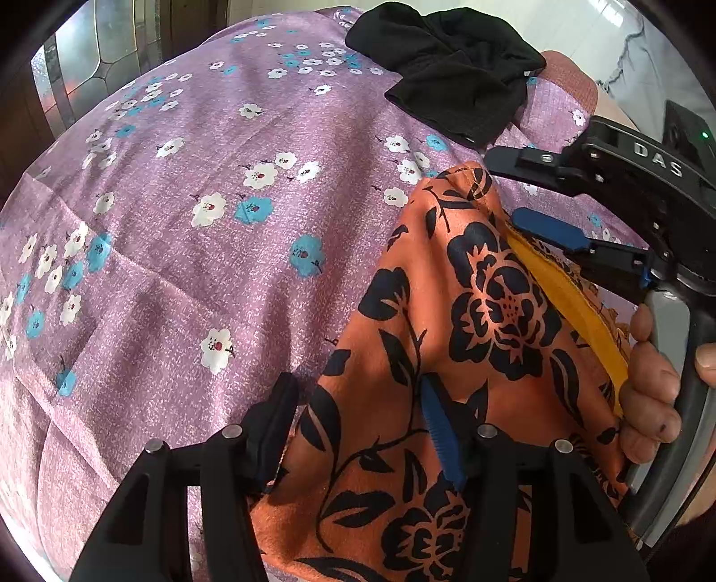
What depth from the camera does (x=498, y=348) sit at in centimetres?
11.2

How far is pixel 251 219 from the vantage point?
5.70 inches

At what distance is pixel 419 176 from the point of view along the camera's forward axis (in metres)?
0.19

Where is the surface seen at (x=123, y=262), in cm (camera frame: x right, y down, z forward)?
(-13.4, -2.6, 11.4)

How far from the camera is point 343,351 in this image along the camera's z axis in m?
0.10

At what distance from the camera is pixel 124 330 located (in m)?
0.10

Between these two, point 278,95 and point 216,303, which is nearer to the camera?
point 216,303

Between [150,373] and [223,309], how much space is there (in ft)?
0.16

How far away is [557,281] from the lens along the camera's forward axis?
0.569 ft

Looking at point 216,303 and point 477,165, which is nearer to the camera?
point 216,303

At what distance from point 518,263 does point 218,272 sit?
5.83 inches

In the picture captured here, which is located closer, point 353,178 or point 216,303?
point 216,303

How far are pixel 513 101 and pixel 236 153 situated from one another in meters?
0.36

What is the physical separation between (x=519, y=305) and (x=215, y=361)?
0.459ft

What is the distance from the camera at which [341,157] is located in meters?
0.17

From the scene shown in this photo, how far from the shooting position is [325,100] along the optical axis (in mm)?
199

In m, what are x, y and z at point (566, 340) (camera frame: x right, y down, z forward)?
(0.095, 0.015, 0.098)

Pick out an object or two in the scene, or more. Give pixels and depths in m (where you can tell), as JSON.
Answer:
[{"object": "purple flowered bedsheet", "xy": [188, 269], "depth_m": 0.124}, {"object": "crumpled black garment", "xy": [452, 67]}]
